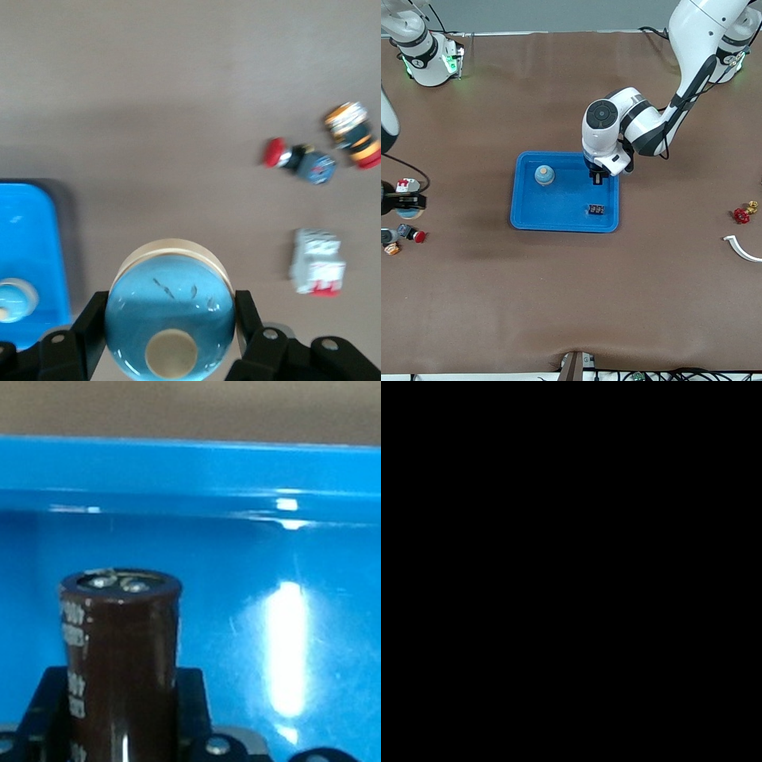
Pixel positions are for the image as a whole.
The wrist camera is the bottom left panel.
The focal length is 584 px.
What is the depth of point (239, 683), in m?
0.19
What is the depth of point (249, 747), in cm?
12.8
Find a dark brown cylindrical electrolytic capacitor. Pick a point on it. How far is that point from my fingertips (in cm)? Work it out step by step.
Where the fingertips would meet: at (122, 722), depth ≈ 16.4 cm
Dark brown cylindrical electrolytic capacitor: at (120, 701), depth ≈ 12.6 cm
Forward = object depth - fingertip depth = 12.6 - 16.4 = -3.8 cm
Right of the fingertips ≈ 0.2 cm
Down from the fingertips ≈ -1.9 cm
Straight-line distance = sqrt(forward^2 + right^2 + down^2) = sqrt((-3.8)^2 + 0.2^2 + (-1.9)^2) = 4.3 cm
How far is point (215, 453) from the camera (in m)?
0.15
